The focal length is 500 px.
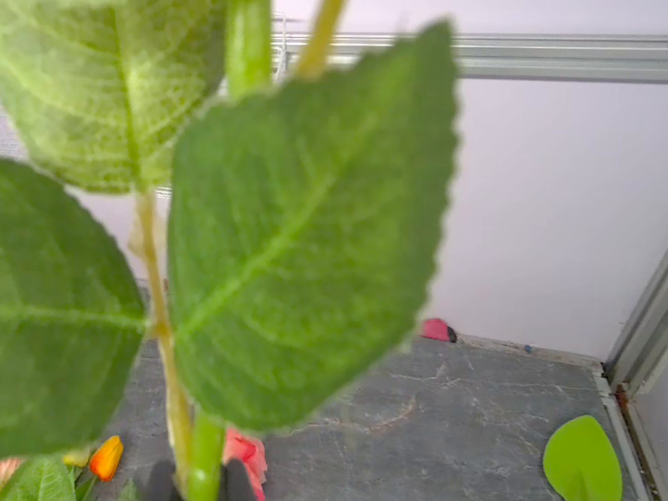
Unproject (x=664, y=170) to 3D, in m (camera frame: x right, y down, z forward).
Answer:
(0.320, -0.080, 0.625)

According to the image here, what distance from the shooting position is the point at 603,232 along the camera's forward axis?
2.214ft

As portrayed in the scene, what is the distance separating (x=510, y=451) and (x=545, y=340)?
159 millimetres

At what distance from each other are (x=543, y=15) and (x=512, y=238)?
250 mm

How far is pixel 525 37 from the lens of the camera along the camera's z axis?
1.751 feet

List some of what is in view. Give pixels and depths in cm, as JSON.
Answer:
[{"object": "green trowel", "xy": [580, 486], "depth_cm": 66.4}]

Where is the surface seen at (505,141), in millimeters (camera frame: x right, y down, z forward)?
(175, -113, 613)

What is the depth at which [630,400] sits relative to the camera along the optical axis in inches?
30.58

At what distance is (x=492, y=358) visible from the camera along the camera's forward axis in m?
0.793

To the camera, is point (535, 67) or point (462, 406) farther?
point (462, 406)

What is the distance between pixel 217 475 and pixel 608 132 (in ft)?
2.006

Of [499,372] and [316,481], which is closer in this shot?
[316,481]

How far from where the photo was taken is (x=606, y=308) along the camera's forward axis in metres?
0.741

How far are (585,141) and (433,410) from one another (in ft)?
1.114

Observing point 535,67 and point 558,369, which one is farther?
point 558,369

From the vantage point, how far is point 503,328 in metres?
0.779

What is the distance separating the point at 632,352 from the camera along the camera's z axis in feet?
2.524

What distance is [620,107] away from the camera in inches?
23.04
